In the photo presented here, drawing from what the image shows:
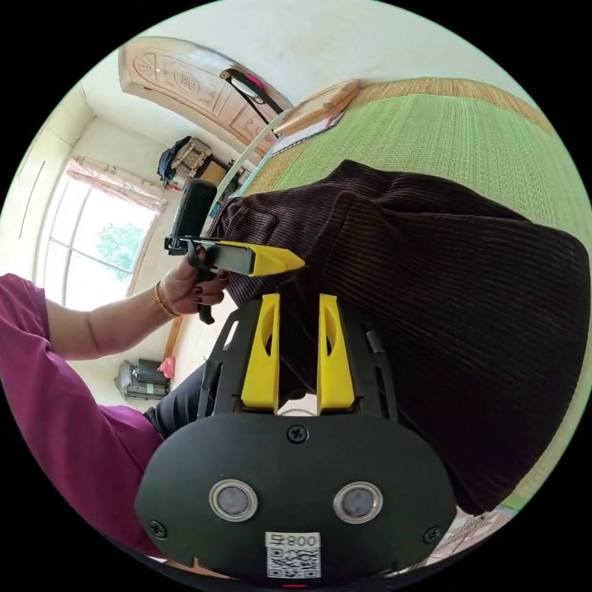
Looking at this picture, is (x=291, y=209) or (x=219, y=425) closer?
(x=219, y=425)

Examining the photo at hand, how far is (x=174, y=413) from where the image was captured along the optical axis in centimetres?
26.8

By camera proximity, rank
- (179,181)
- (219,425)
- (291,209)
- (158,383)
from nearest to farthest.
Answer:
(219,425), (291,209), (179,181), (158,383)

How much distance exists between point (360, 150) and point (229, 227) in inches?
15.50

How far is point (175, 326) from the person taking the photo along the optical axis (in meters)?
2.900

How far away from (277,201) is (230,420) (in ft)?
1.458

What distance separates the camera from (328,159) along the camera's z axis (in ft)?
1.236

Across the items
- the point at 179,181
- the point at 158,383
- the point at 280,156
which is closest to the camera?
the point at 280,156

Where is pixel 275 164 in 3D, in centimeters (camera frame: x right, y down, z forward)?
(-10.3, -58.1, 60.7)

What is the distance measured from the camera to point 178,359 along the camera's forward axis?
261.2cm

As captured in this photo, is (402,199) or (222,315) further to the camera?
(222,315)

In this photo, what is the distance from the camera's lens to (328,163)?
14.56 inches

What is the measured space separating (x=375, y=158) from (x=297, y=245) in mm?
263

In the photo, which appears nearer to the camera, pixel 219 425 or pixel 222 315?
pixel 219 425

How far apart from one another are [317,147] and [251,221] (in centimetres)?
34.6

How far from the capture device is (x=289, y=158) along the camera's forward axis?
542 millimetres

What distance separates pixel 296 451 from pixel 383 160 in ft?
1.417

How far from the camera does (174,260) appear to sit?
8.128 ft

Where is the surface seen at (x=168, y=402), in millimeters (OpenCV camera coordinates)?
(-306, 237, 295)

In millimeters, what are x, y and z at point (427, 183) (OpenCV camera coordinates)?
(166, -153, 159)

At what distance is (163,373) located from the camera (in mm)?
2632

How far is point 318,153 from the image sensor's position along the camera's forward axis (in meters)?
0.420

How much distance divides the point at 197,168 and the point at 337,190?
2.262 m
